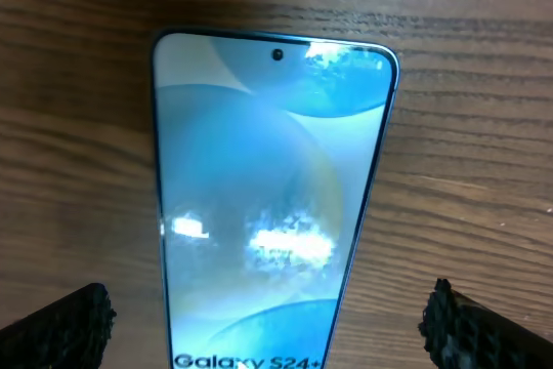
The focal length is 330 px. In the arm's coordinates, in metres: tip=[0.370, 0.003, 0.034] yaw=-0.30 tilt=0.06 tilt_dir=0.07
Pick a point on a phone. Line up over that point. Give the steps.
Phone: pixel (271, 101)
Going straight down, the gripper lands at: (266, 235)
Error right in the image ~ 0.001 m
Error up in the image ~ 0.051 m
Image right, in the arm's axes = (cos(yaw), sin(yaw)) = (cos(-0.30), sin(-0.30)) = (0.955, -0.296)
Image up, in the arm's axes = (-sin(yaw), cos(yaw)) = (0.296, 0.955)
Move = error right * image right + error up * image up = 0.001 * (0.955, -0.296) + 0.051 * (0.296, 0.955) = (0.016, 0.048) m
Target = tip + move = (0.370, 0.003) + (0.016, 0.048) = (0.386, 0.051) m
Length of the move = sqrt(0.016**2 + 0.048**2) = 0.051 m
Lined up before the move (within 0.02 m)? 0.051 >= 0.02, so no
